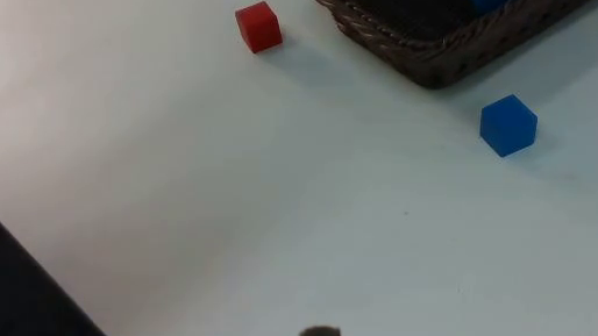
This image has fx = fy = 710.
Depth of the small blue block at (507, 120) from the viewer? -> About 51 cm.
The small blue block at (507, 120) width? -> About 4 cm.
I'm curious how wide the small red block at (257, 19) is. -> About 3 cm.
Say how far the small blue block at (507, 120) is from the small red block at (257, 19). -> About 24 cm.
So how far away from us is the small red block at (257, 19) in this picture? -> About 61 cm.
